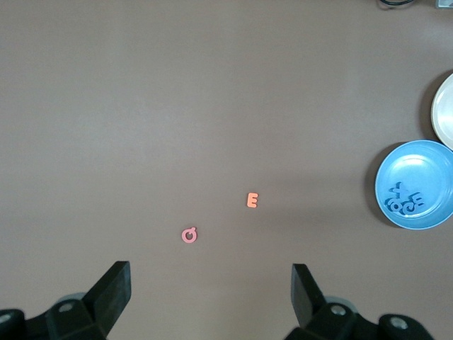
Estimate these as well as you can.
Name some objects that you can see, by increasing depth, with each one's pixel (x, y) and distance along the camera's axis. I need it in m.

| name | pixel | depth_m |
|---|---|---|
| blue plate | [414, 183] | 0.617 |
| pink letter | [192, 231] | 0.619 |

